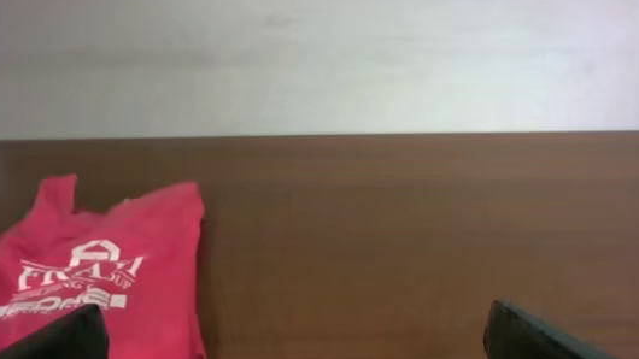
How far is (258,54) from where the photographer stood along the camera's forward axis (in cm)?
57.0

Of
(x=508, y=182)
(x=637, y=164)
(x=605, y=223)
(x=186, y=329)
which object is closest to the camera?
(x=186, y=329)

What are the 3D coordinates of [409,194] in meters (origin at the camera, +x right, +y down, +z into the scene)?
(0.107, 0.018, 0.475)

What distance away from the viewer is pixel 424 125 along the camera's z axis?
63.1 centimetres

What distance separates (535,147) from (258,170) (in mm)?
407

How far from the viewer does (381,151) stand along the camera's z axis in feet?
1.892

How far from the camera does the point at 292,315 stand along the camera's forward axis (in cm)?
31.3

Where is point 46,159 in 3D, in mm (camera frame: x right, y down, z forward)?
(-405, -30, 555)

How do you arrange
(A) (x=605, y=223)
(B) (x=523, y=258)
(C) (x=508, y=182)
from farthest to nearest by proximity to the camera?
(C) (x=508, y=182), (A) (x=605, y=223), (B) (x=523, y=258)

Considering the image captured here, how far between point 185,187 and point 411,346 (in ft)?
0.915

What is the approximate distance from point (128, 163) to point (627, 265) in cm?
59.0

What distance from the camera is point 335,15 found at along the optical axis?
546mm

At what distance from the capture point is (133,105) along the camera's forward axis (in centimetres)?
60.1

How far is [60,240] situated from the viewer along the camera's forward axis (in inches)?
12.99

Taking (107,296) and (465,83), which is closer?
(107,296)

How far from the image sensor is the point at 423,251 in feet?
1.259

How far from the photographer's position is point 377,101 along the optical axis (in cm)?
61.0

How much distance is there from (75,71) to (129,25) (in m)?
0.117

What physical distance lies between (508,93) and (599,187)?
0.191 meters

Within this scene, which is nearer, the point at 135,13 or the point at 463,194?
the point at 463,194

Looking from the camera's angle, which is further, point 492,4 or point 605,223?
point 492,4

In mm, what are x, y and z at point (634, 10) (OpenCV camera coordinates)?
(429, -231, 555)

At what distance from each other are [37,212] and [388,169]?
1.305 feet
